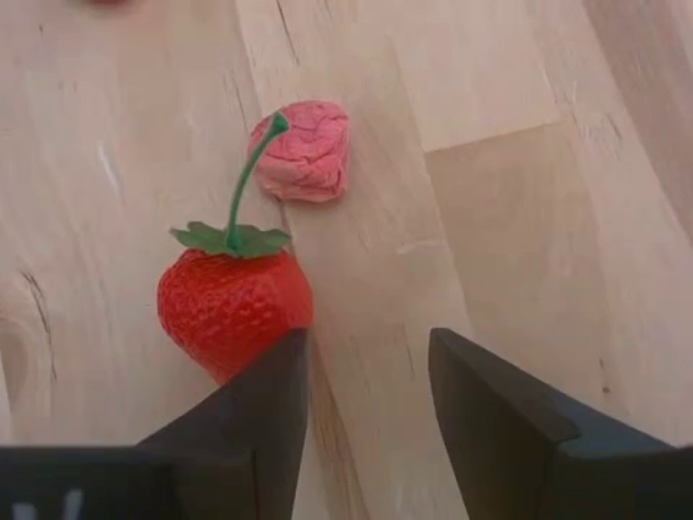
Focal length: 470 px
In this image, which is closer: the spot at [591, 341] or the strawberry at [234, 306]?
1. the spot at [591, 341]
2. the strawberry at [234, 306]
2.

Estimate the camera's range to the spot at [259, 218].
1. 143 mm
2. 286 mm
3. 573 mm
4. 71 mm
1.

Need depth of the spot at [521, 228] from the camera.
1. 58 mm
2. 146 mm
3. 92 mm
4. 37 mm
2.

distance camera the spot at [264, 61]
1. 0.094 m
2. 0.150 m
2.

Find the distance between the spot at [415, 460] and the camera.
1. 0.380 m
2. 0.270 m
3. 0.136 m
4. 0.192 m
3.

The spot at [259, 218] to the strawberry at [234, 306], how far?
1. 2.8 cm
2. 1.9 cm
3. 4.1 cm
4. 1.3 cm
3.

